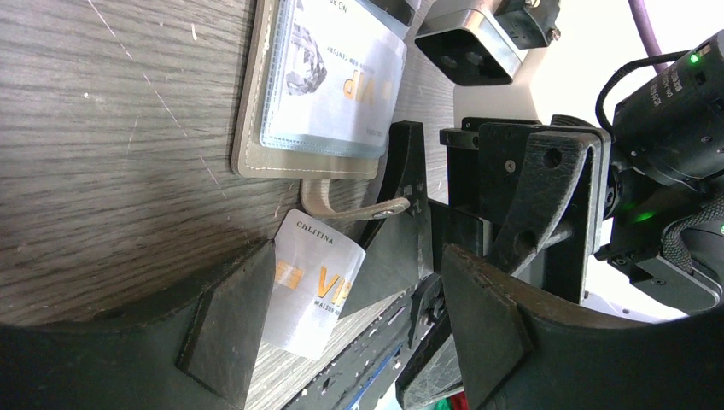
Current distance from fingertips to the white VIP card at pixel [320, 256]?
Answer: 0.7 inches
